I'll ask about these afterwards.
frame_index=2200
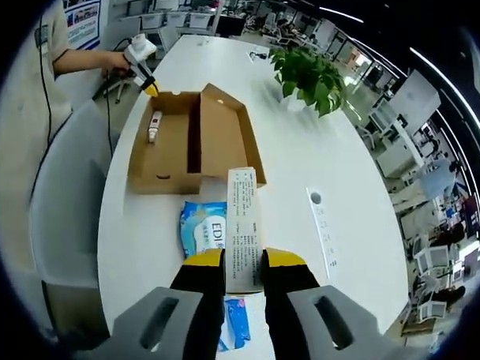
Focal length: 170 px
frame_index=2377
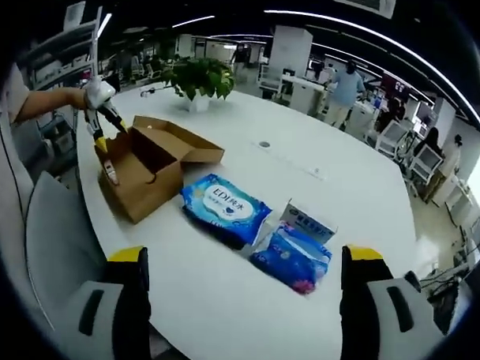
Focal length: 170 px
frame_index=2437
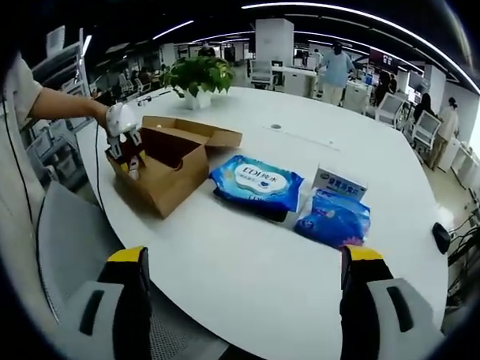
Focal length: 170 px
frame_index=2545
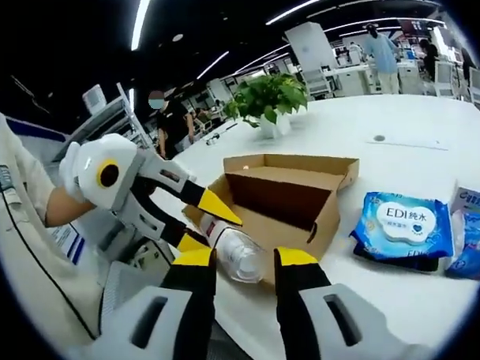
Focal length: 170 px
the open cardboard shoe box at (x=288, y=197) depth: 11.6 inches
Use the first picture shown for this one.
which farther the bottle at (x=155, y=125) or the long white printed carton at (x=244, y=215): the bottle
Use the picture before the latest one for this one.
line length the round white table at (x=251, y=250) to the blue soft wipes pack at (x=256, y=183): 5.0 inches
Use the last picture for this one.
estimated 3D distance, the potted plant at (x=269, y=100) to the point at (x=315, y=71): 113.2 inches
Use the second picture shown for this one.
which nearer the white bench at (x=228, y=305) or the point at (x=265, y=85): the white bench at (x=228, y=305)
